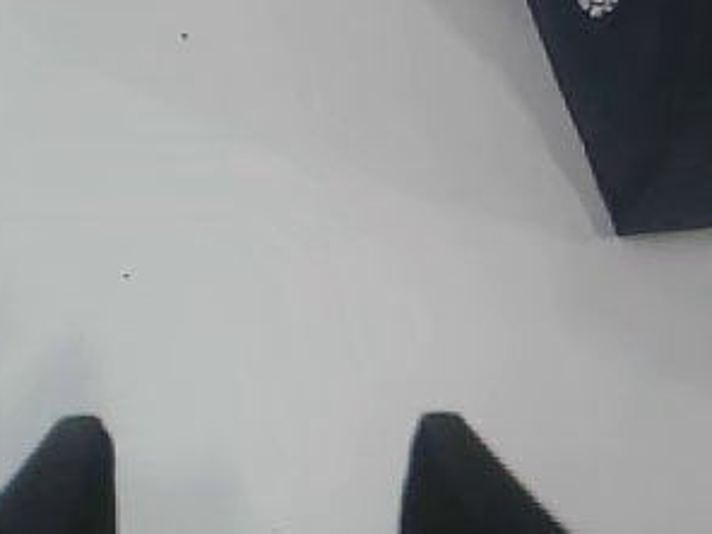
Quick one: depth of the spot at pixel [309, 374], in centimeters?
It's roughly 38.0 cm from the lens.
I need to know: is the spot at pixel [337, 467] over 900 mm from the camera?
No.
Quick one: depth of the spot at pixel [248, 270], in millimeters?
That's 403 mm.
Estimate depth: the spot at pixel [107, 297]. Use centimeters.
I'd say 40.0 cm.
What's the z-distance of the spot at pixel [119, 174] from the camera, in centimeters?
The depth is 42.9 cm.
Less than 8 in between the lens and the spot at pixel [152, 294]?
No.
